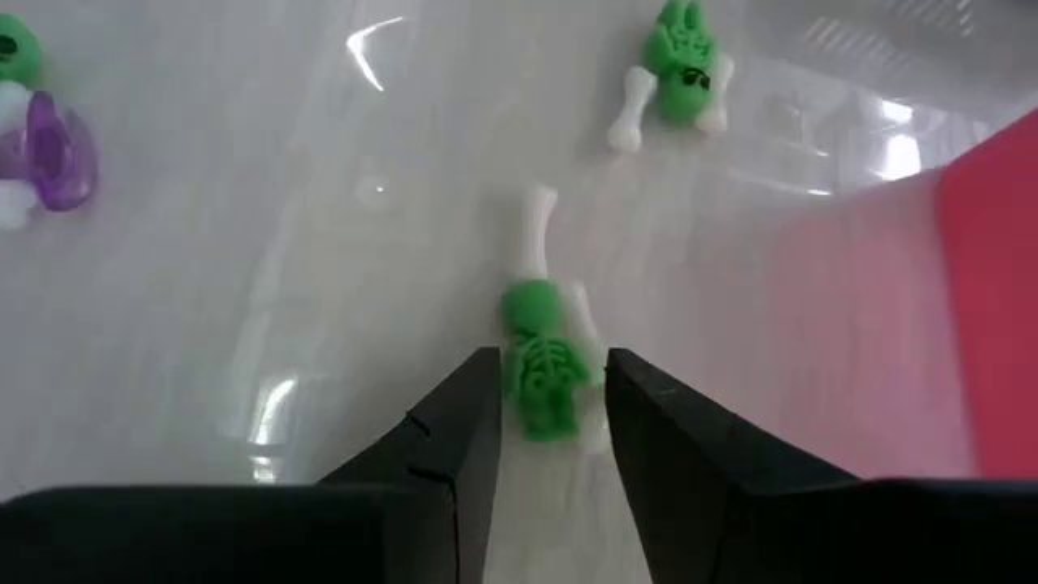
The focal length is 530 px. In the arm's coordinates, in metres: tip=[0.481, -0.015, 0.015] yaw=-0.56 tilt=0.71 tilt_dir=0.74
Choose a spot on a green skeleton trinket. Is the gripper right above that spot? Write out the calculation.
Green skeleton trinket: pixel (544, 365)
Spot straight below the gripper: (564, 380)
Gap right in the image ~ -0.004 m
Gap up in the image ~ 0.003 m
Image right, in the arm's axes = (cos(yaw), sin(yaw)) = (cos(-0.56), sin(-0.56)) = (0.847, -0.531)
Image up, in the arm's axes = (-sin(yaw), cos(yaw)) = (0.531, 0.847)
Move = gap right * image right + gap up * image up = -0.004 * (0.847, -0.531) + 0.003 * (0.531, 0.847) = (-0.002, 0.005) m
New position = tip + move = (0.481, -0.015) + (-0.002, 0.005) = (0.479, -0.010) m
Distance to move = sqrt((-0.002)**2 + 0.005**2) = 0.005 m
Lined up (within 0.02 m)? 0.005 < 0.02, so yes
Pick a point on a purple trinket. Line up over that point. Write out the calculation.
Purple trinket: pixel (47, 146)
Spot straight below the gripper: (564, 380)
Gap right in the image ~ -0.103 m
Gap up in the image ~ 0.040 m
Image right, in the arm's axes = (cos(yaw), sin(yaw)) = (cos(-0.56), sin(-0.56)) = (0.847, -0.531)
Image up, in the arm's axes = (-sin(yaw), cos(yaw)) = (0.531, 0.847)
Move = gap right * image right + gap up * image up = -0.103 * (0.847, -0.531) + 0.040 * (0.531, 0.847) = (-0.066, 0.089) m
New position = tip + move = (0.481, -0.015) + (-0.066, 0.089) = (0.415, 0.074) m
Distance to move = sqrt((-0.066)**2 + 0.089**2) = 0.111 m
Lined up before moving (within 0.02 m)? 0.111 >= 0.02, so no
